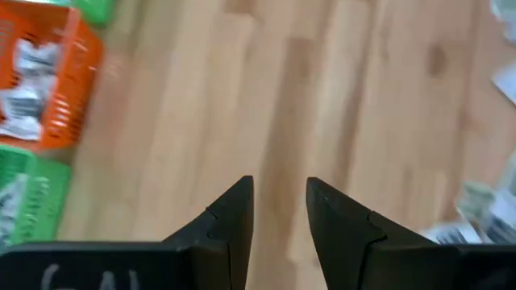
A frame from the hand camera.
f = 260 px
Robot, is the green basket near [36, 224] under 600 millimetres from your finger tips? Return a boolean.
True
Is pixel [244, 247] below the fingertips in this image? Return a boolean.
True
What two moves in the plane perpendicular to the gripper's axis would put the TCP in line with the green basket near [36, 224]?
238 millimetres to the left; 108 millimetres down
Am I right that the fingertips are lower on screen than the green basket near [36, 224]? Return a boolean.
False
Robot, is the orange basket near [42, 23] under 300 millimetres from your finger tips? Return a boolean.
False
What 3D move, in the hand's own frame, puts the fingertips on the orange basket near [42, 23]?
261 millimetres to the left; 88 millimetres up; 230 millimetres forward
